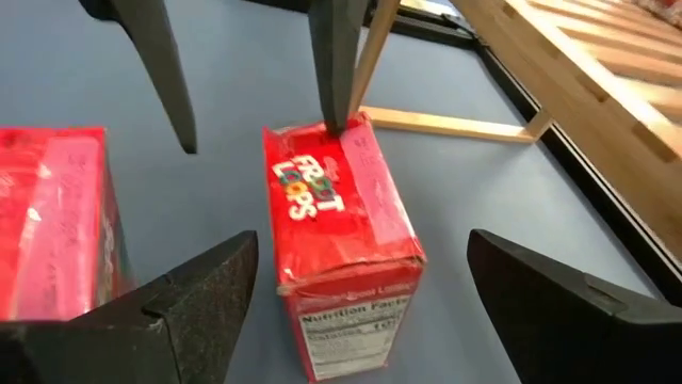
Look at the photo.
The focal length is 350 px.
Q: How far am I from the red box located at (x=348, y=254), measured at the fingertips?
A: around 1.1 cm
